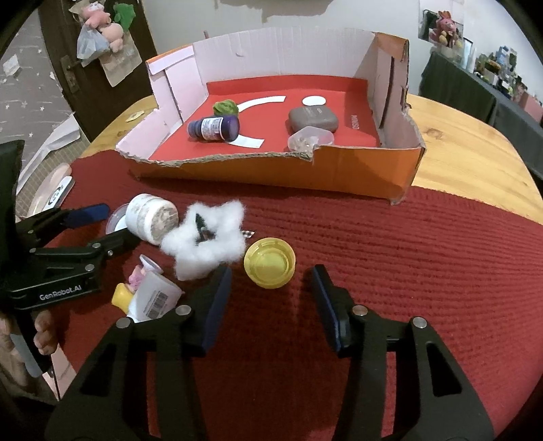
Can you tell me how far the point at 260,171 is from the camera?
0.138 m

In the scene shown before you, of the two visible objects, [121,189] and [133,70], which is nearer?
[121,189]

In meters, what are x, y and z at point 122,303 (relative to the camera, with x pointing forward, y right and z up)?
(0.110, -0.104, -0.061)

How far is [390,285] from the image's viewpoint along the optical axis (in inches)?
4.32

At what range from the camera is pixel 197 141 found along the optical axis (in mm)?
219

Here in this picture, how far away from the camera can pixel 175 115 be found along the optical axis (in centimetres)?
25.1

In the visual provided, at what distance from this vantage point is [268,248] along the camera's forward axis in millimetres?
128

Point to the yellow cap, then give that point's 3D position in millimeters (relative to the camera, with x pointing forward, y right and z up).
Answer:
(270,267), at (122, 0, -30)

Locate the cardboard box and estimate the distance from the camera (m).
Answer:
(339, 170), 0.120 m

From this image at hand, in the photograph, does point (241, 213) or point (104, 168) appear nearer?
point (241, 213)

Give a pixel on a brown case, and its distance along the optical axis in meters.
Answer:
(314, 119), 0.187 meters

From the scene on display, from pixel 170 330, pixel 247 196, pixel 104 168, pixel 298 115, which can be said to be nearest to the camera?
pixel 170 330

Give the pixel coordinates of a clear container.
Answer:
(309, 137)

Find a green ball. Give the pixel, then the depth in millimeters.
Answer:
[226, 107], 209 millimeters

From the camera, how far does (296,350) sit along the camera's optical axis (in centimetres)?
9.8

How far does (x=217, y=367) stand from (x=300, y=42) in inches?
13.85

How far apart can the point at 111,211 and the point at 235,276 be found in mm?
171

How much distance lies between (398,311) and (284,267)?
3.05 inches

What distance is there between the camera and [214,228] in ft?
0.460

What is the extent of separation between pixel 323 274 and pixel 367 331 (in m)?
0.043

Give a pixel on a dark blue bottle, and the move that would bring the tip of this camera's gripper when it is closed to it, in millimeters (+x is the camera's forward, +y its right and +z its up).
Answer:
(214, 128), offset (67, -58, 128)

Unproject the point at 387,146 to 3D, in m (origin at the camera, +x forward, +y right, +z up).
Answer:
(0.177, 0.117, 0.071)

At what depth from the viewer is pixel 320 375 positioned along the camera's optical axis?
8.7cm
